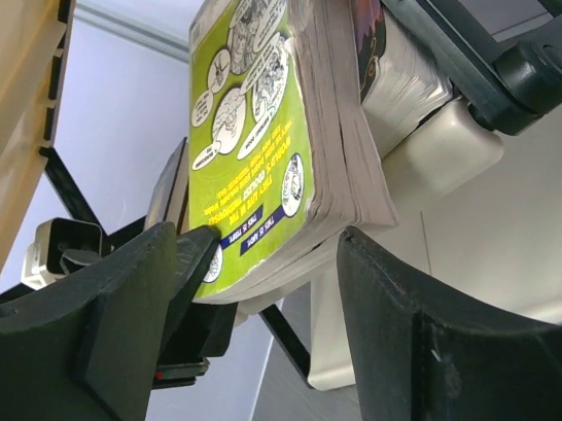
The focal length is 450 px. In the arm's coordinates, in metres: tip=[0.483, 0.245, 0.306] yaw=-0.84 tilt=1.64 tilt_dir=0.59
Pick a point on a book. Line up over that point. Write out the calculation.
Book: at (288, 184)
Where the gripper would land: (293, 246)
Error right in the picture ~ 0.009 m
Error up in the picture ~ 0.019 m
Picture right, in the arm's axes = (cos(yaw), sin(yaw)) = (cos(-0.84), sin(-0.84)) = (0.667, -0.745)
Picture up, in the arm's axes = (-sin(yaw), cos(yaw)) = (0.745, 0.667)
Move = error right * picture right + error up * picture up = 0.009 * (0.667, -0.745) + 0.019 * (0.745, 0.667) = (0.020, 0.006) m
Goal = tip + move = (0.483, 0.245) + (0.020, 0.006) = (0.503, 0.251) m
Distance to move = sqrt(0.020**2 + 0.006**2) = 0.021 m
Lined up before the move (within 0.02 m)? 0.021 >= 0.02, so no
